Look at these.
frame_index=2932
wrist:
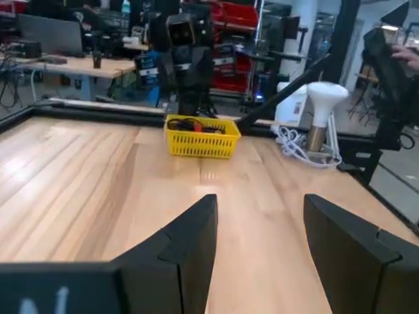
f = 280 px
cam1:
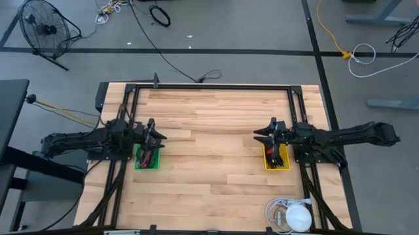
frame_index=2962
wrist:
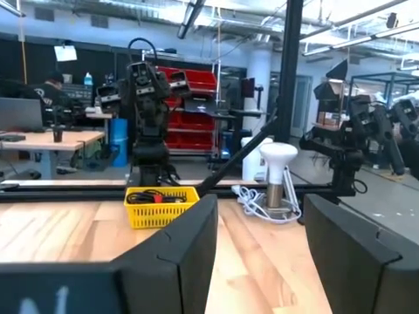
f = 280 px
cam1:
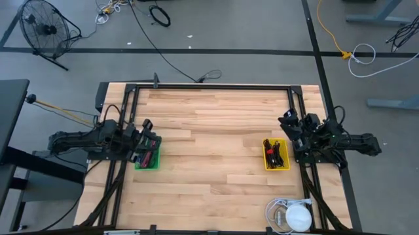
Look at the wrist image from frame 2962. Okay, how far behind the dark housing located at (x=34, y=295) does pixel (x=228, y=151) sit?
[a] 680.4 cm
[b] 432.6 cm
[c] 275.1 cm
[b]

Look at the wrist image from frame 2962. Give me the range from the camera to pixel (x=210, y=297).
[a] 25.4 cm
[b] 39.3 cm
[b]

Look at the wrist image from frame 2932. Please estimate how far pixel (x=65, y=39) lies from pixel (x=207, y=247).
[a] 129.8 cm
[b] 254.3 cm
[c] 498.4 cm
[b]

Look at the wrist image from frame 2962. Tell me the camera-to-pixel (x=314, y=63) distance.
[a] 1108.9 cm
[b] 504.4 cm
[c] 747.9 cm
[b]

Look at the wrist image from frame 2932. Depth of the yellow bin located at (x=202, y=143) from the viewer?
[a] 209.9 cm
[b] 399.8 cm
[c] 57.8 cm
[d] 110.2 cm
[c]

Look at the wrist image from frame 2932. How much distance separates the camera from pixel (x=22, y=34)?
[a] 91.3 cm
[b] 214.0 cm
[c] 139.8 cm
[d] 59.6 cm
[b]

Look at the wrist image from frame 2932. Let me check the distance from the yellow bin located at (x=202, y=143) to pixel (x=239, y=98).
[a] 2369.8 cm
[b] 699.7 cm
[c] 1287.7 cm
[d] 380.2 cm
[d]

